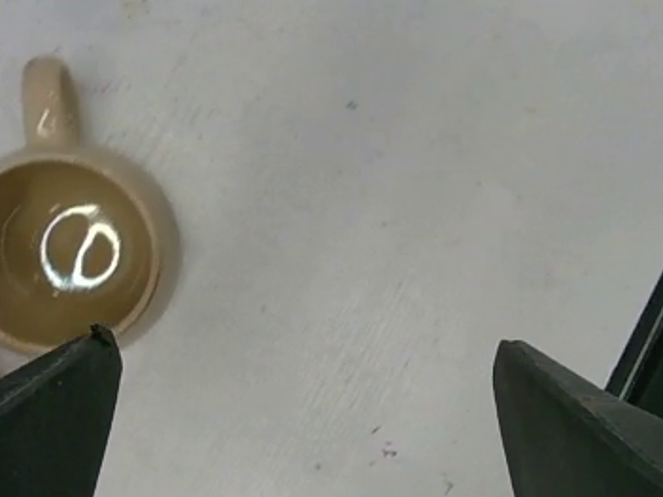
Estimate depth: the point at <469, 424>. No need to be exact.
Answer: ~44 centimetres
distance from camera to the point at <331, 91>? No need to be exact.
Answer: ~42 centimetres
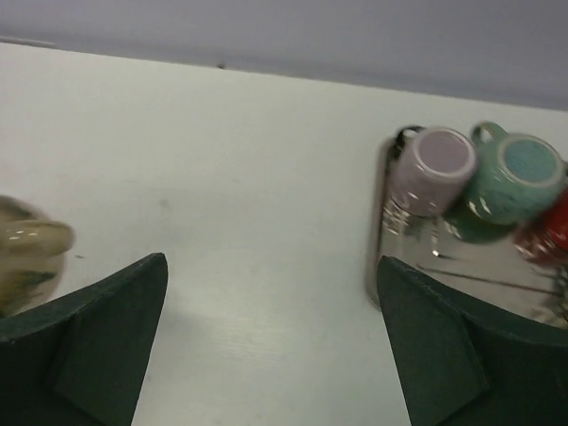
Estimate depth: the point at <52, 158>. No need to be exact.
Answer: ~54 centimetres
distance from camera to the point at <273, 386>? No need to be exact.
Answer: ~41 centimetres
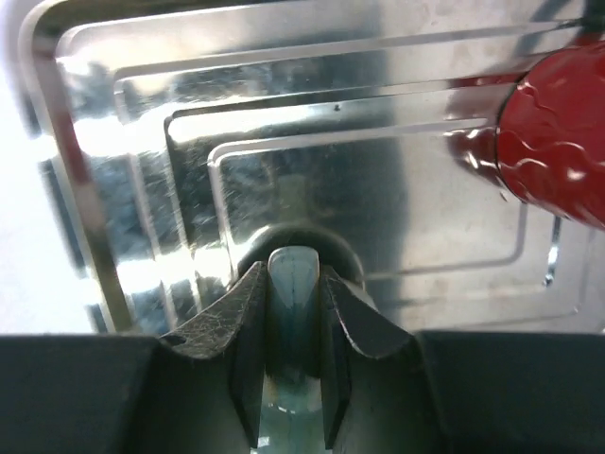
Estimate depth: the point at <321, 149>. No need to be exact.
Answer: ~20 centimetres
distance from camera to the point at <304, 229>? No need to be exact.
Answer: ~22 centimetres
